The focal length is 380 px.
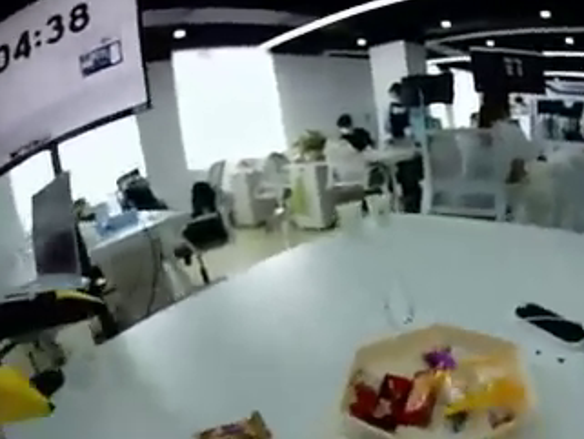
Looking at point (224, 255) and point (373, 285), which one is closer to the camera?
point (373, 285)

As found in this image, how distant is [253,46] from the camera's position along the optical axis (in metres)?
5.533

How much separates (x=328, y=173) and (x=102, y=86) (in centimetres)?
331.4

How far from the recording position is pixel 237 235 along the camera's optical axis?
4.810 m

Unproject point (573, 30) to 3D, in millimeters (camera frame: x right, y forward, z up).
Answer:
(3630, 3969, 3060)

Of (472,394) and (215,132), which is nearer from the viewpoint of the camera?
(472,394)

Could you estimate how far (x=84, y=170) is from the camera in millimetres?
4235

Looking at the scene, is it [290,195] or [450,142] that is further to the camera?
[290,195]

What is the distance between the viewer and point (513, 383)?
1.050 ft

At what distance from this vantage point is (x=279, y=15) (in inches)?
182.39

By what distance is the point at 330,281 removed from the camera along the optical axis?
75.4 cm

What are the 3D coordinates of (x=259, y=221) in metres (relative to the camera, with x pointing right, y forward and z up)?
(-0.419, 4.942, -0.014)

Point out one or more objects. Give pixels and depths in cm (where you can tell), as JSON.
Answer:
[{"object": "pale hexagonal container", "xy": [397, 438], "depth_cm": 30.0}, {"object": "wall screen", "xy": [42, 55]}]

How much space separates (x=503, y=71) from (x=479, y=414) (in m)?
2.818

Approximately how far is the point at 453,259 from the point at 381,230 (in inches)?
12.69

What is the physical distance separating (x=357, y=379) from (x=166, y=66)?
535.9 cm

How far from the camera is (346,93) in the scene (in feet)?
21.420

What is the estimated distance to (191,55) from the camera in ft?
16.532
